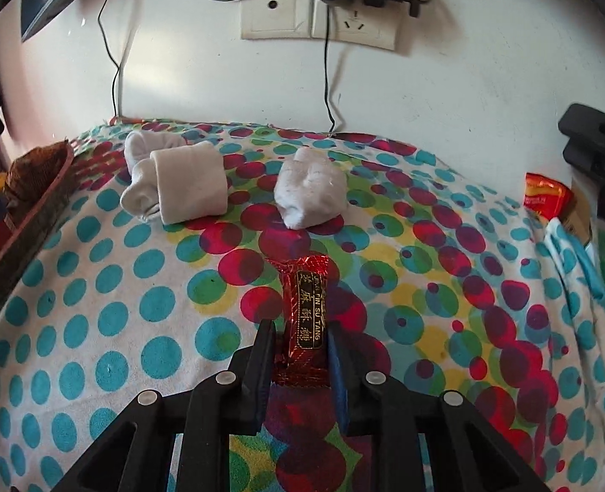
**I want to know how far the surface at (446,105) is from the camera.
Options: 0.31 m | 0.21 m**
0.21 m

**Distance from camera: which is greater, the red candy at (303,314) or the surface at (285,222)?
Options: the surface at (285,222) | the red candy at (303,314)**
the surface at (285,222)

**From this vantage point, how far off is the dotted cloth at (89,314)?
Options: 0.24 m | 0.12 m**
0.12 m

**distance from camera to the surface at (417,369)?
Options: 0.07 m | 0.11 m**
0.11 m

**Depth of the surface at (176,358) from the viewer?
Options: 0.24 m | 0.11 m**
0.11 m

**Could you estimate how far the surface at (271,362) is from the camera?
Options: 0.18 m | 0.10 m**
0.10 m

**Depth estimate for the surface at (206,94), please.
Options: 0.29 m | 0.17 m**
0.29 m

